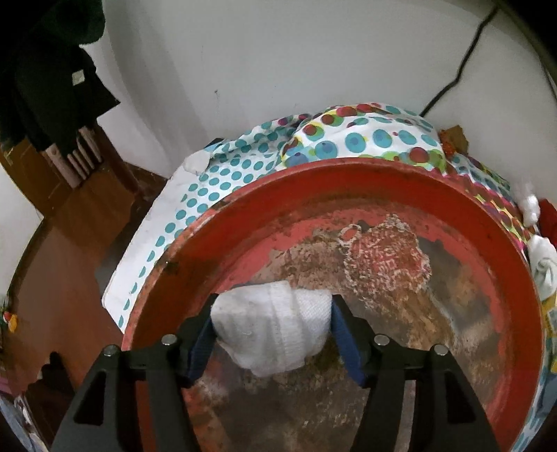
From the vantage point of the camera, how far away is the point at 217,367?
0.121 meters

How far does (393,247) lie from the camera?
0.153 m

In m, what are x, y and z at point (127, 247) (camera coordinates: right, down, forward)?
(-0.306, 0.015, 0.370)

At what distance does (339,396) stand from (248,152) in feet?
1.494

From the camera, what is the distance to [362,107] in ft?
0.769

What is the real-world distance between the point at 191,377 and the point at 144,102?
917 millimetres

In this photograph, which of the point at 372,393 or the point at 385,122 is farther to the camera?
the point at 385,122

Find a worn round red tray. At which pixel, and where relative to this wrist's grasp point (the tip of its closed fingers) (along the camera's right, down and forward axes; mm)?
(348,181), offset (61, -84, 34)

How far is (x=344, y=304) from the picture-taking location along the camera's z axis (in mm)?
101

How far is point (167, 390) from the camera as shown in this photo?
0.045 m

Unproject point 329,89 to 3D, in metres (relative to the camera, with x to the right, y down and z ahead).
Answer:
(0.094, -0.262, 0.295)

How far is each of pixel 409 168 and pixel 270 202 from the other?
12.2cm

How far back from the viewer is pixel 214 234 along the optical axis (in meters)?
0.143

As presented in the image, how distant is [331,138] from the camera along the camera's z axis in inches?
8.38

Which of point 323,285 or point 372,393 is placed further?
point 323,285

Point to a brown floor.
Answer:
(59, 278)

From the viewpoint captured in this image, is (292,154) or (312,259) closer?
(312,259)

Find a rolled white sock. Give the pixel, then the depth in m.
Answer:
(272, 327), 0.091 m

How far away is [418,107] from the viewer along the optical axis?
0.743 feet

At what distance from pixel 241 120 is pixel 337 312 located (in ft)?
1.675
